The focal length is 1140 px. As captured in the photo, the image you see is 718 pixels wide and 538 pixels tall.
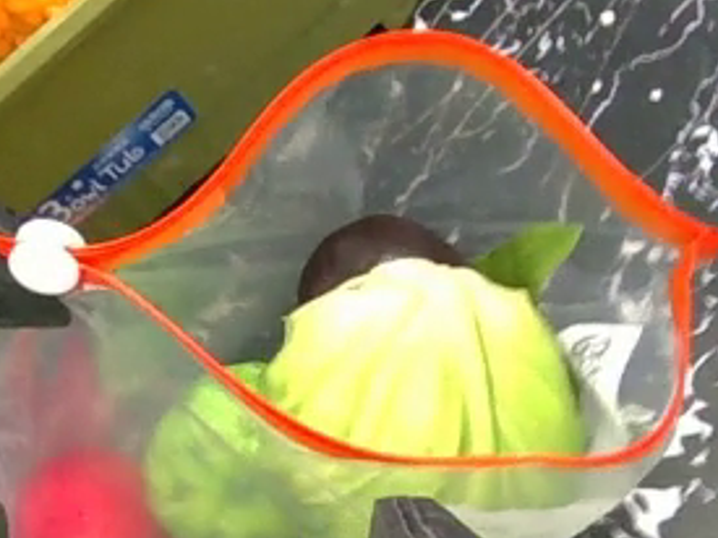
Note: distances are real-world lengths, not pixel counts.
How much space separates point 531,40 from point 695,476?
222 millimetres

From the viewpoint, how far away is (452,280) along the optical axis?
321 millimetres

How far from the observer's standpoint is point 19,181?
0.474m

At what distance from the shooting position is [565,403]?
0.324 m

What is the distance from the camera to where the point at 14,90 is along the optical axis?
428 mm

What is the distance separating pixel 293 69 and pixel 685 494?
0.841 ft

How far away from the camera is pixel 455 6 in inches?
22.82

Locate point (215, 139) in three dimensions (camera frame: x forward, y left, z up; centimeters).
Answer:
(54.1, 6.9, 6.0)

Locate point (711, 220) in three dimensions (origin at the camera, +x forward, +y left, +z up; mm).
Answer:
(493, -145, 19)

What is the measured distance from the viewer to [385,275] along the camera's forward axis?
1.053 feet

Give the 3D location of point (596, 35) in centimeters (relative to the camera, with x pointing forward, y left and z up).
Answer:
(54.8, -10.7, 10.6)

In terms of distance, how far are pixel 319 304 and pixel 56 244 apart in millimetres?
89

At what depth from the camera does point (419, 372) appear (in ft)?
1.005

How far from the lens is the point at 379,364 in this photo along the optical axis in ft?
1.008

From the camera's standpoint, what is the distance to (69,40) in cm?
42.7
